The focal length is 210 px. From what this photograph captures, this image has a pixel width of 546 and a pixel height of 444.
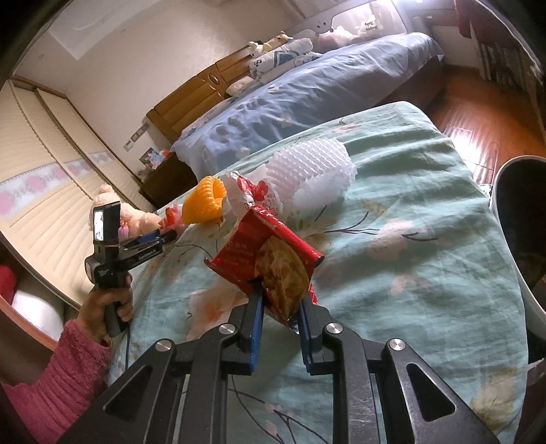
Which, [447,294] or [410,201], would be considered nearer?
[447,294]

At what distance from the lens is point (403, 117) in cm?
21.0

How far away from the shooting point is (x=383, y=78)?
57.0 centimetres

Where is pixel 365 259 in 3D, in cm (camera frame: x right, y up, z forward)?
(6.3, -1.7, 14.0)

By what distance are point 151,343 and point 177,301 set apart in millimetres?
76

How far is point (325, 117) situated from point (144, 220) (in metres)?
0.579

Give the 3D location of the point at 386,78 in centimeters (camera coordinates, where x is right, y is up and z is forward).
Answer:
(43.3, 61.6, 57.5)

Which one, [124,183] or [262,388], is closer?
[262,388]

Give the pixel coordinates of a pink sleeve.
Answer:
[58, 379]

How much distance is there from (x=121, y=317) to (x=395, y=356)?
0.339m

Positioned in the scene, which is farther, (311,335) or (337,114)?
(337,114)

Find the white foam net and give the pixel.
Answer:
[314,167]

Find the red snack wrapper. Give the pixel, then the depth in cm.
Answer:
(273, 260), 11.2 cm

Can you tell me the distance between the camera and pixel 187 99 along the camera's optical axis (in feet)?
5.867

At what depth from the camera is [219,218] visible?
30.7cm

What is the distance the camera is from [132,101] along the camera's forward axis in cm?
152.4

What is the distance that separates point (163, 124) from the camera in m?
1.781

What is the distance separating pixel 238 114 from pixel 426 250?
0.587 metres

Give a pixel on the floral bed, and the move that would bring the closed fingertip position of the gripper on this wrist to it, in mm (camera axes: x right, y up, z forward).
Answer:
(410, 212), offset (103, 54, 12)

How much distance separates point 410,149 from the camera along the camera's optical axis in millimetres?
170

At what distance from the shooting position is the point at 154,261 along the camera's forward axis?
360mm
